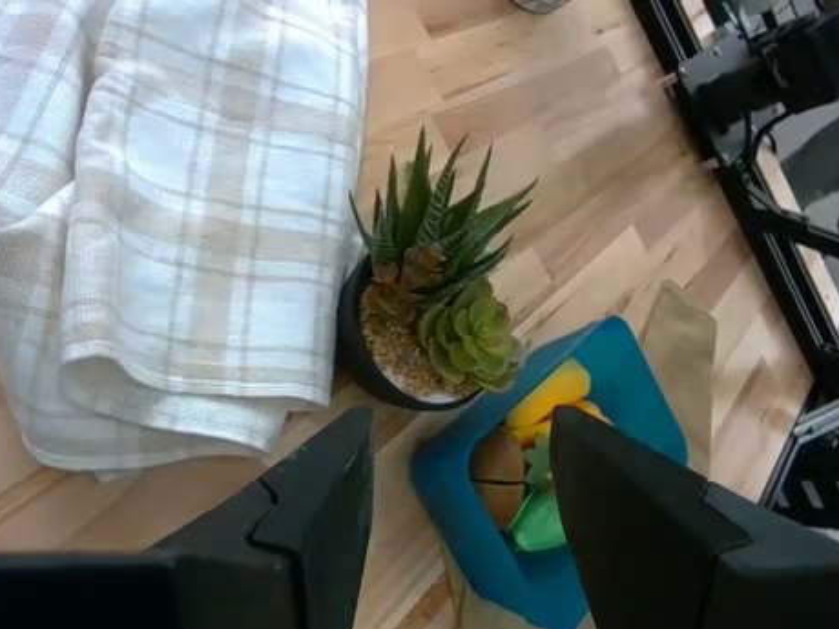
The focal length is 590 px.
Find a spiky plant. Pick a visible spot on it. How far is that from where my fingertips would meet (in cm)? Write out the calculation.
Where the fingertips would meet: at (474, 436), depth ≈ 11.0 cm
Spiky plant: at (429, 237), depth ≈ 30.0 cm
Ahead = object depth - fingertip depth = 30.0 - 11.0 = 19.0 cm
Right of the fingertips ≈ -0.5 cm
Down from the fingertips ≈ -6.7 cm
Straight-line distance = √(ahead² + right² + down²) = √(19.0² + (-0.5)² + (-6.7)²) = 20.2 cm
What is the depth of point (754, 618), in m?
0.05
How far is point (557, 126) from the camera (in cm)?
53.4
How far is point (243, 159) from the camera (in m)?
0.32
